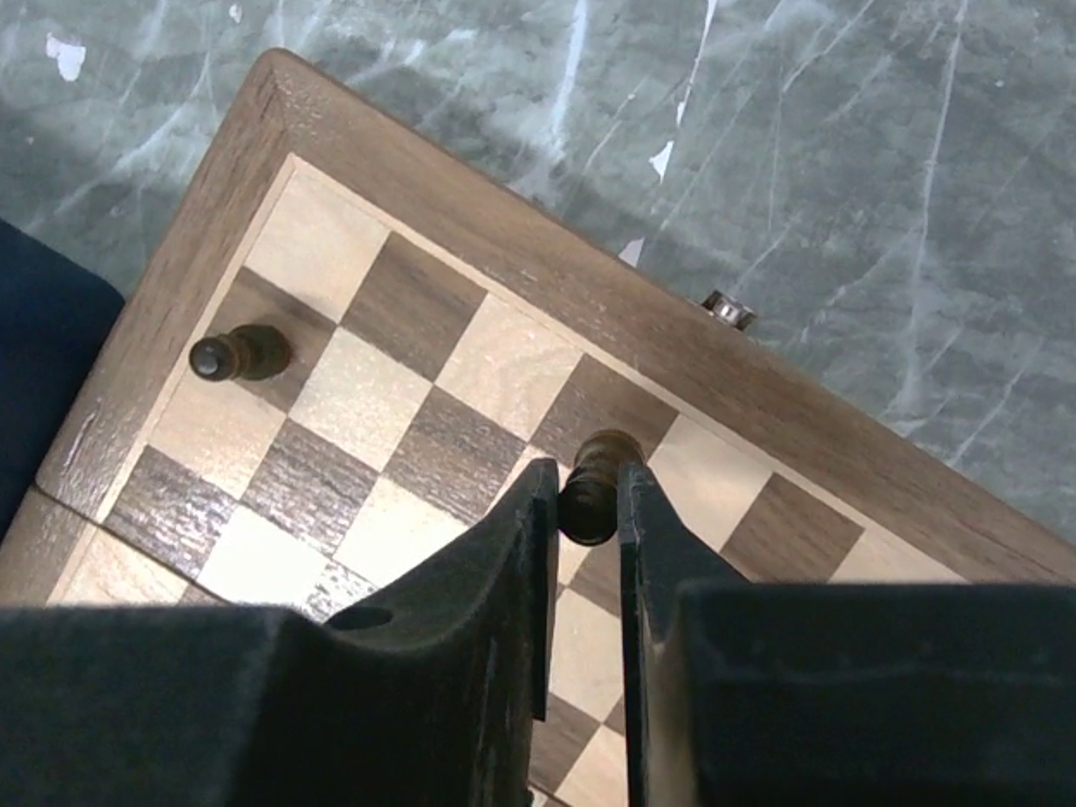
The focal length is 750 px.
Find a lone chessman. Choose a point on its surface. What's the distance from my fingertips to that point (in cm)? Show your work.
Where the fingertips would meet: at (593, 484), depth ≈ 14.9 cm
Lone chessman: at (238, 352), depth ≈ 18.6 cm
Forward = object depth - fingertip depth = 18.6 - 14.9 = 3.7 cm
Right of the fingertips ≈ -9.0 cm
Down from the fingertips ≈ -2.8 cm
Straight-line distance = sqrt(forward^2 + right^2 + down^2) = sqrt(3.7^2 + (-9.0)^2 + (-2.8)^2) = 10.1 cm
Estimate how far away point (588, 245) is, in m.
0.200
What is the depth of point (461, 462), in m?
0.209
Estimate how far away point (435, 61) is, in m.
0.218
